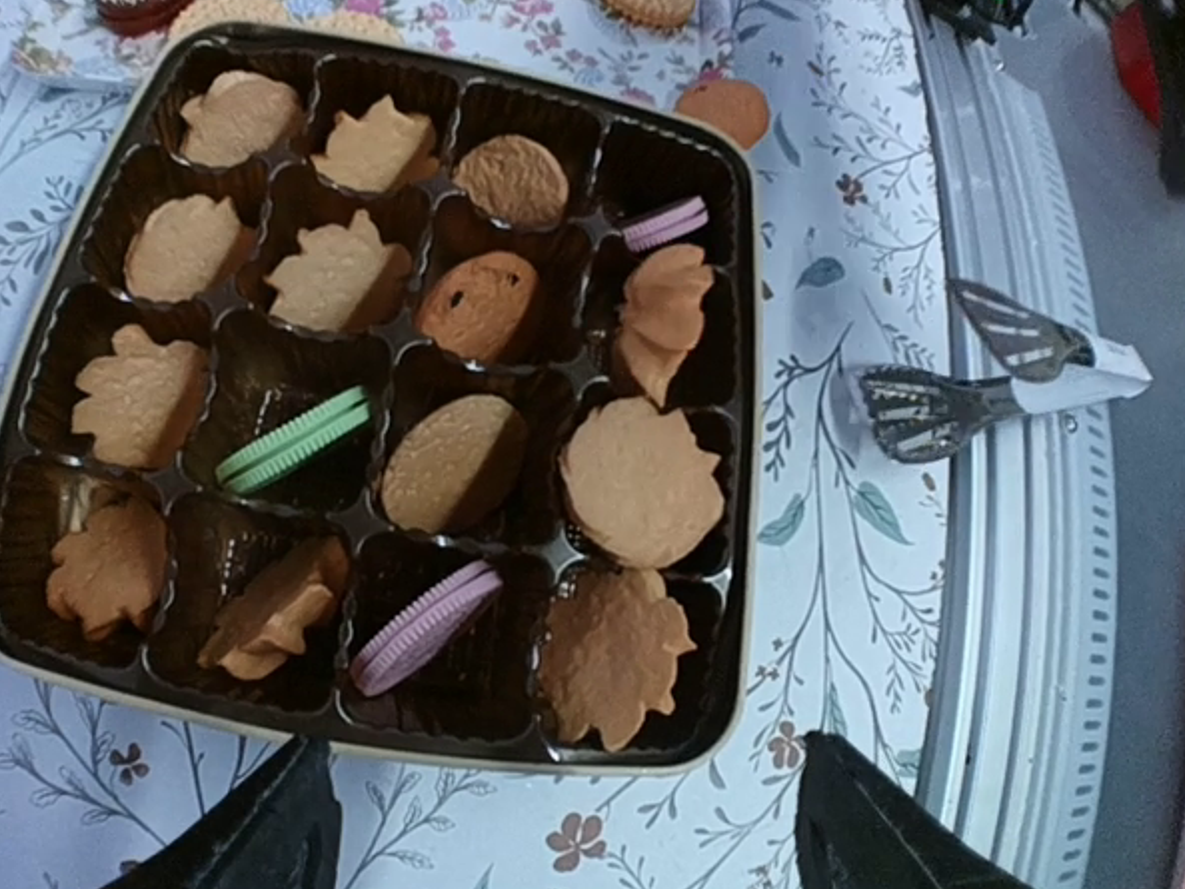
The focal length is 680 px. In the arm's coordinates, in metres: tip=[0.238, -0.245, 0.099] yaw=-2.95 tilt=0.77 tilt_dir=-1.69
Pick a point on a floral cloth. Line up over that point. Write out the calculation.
Floral cloth: at (66, 788)
Spot straight below the gripper: (511, 730)
Offset right in the picture ≈ -0.123 m
Offset up in the picture ≈ -0.036 m
Picture right, in the arm's axes = (cos(yaw), sin(yaw)) = (cos(-2.95), sin(-2.95)) = (-0.982, -0.190)
Picture up, in the arm's axes = (-sin(yaw), cos(yaw)) = (0.190, -0.982)
Move = offset right · picture right + offset up · picture up = -0.123 · (-0.982, -0.190) + (-0.036) · (0.190, -0.982) = (0.114, 0.059) m
Goal = tip + move = (0.238, -0.245) + (0.114, 0.059) = (0.352, -0.186) m
Distance to move = √(0.114² + 0.059²) = 0.128 m
Lined up already (within 0.02 m)? 0.128 ≥ 0.02, so no
